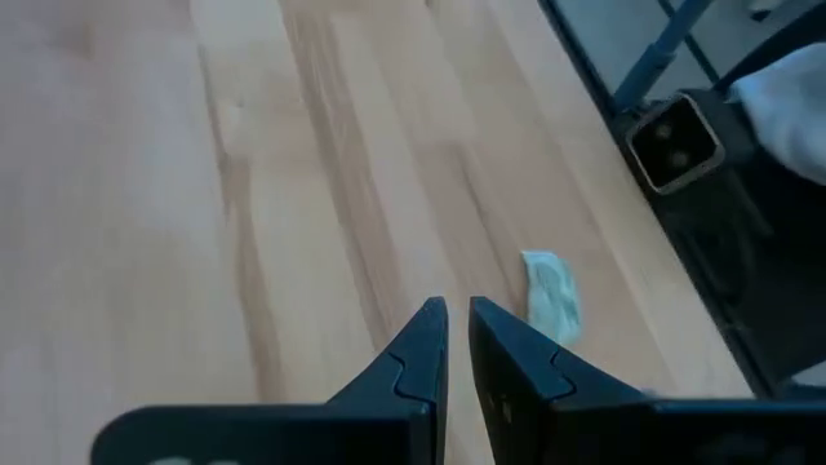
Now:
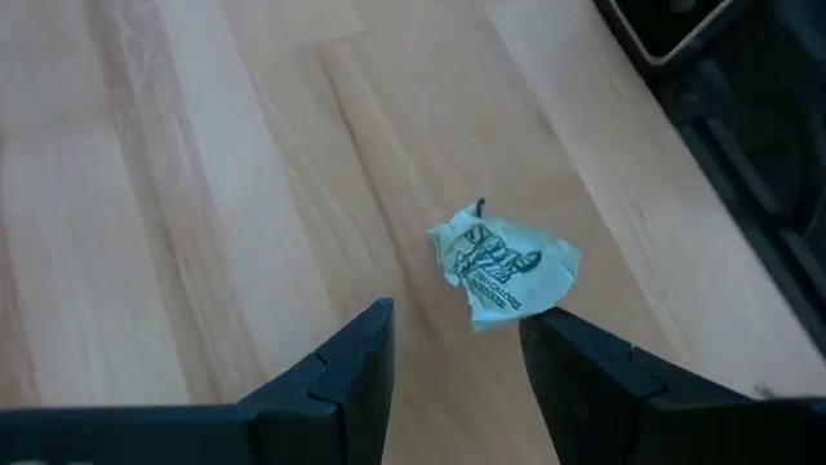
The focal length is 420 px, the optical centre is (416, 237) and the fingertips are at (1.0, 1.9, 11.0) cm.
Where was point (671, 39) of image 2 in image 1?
[667, 179]
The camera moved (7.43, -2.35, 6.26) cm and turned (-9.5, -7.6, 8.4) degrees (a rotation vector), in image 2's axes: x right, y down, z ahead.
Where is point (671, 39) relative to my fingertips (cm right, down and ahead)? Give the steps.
Match in image 1: (667, 179)
Lens distortion: small
Without the rotation = (667, 179) rotated by (9.5, 7.6, -8.4) degrees = (746, 50)
Parallax in x = 746 - 671 = 75 px
Pixels from centre = 746 - 416 = 330 px
Depth = (focal length × move right - pixels from centre × move ahead) / parallax = (420 × 7.43 - 330 × 6.26) / 75 = (3120.6 - 2065.8) / 75 = 1054.8 / 75 = 14.1 cm
Right of the camera = (x - centre x) × depth / focal length = (671 - 416) × 14.1 / 420 = 8.6 cm
Down from the camera = (y - centre y) × depth / focal length = (39 - 237) × 14.1 / 420 = -6.6 cm
From the fingertips = (right, down, depth) - fingertips = (8.6, -6.6, 14.1) - (1.0, 1.9, 11.0) = (7.6, -8.5, 3.1) cm
Would closing now pinch that exact spot? no
